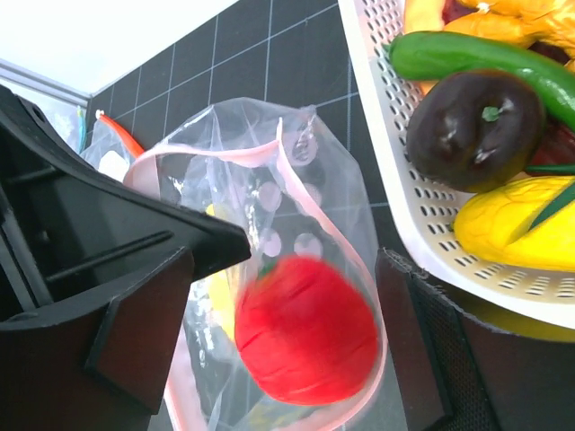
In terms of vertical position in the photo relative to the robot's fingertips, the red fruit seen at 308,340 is further down.
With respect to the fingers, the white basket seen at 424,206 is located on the right.
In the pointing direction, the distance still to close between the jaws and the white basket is 51 millimetres.
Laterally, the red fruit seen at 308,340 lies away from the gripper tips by 12 millimetres right.
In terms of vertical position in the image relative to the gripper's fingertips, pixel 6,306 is further down.
